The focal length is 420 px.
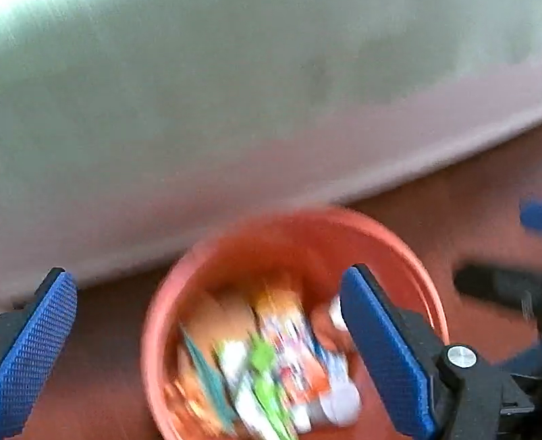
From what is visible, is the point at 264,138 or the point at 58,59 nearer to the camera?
the point at 58,59

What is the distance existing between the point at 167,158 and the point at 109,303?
0.349 meters

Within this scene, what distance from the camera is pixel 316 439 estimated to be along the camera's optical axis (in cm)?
38.0

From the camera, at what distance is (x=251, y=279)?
1.454 feet

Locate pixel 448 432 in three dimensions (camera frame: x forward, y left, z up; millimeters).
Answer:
(62, -32, -38)

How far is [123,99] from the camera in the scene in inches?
6.57

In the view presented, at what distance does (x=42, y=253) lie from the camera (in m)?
0.338

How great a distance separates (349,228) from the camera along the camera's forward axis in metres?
0.338

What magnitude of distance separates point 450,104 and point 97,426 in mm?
570

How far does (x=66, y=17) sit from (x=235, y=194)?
0.924 feet

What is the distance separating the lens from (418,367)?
79mm

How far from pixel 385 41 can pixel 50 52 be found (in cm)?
17.6

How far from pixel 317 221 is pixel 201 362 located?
173 mm

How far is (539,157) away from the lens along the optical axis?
0.794m

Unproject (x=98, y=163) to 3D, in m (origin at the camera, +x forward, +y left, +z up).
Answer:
(0.204, 0.090, 0.029)

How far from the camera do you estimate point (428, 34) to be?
22.4 centimetres

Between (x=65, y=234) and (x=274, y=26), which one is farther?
(x=65, y=234)

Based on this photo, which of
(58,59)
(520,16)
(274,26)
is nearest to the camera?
(58,59)

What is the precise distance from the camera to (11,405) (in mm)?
66

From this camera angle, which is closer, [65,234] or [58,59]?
[58,59]

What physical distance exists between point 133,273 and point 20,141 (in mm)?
392

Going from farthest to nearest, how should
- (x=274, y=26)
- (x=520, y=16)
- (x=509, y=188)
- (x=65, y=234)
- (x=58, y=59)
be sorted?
(x=509, y=188) → (x=65, y=234) → (x=520, y=16) → (x=274, y=26) → (x=58, y=59)

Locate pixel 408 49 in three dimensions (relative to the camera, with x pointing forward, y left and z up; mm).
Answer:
(231, -88, 101)
